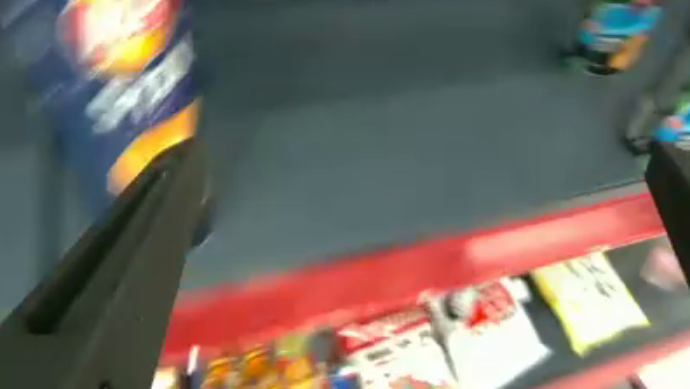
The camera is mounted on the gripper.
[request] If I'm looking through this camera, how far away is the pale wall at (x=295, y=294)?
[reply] not in frame
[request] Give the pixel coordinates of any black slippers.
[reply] can't see any black slippers
[request] At which pixel can you see an upright blue can, and how far away, in mm?
[reply] (x=93, y=20), 224 millimeters
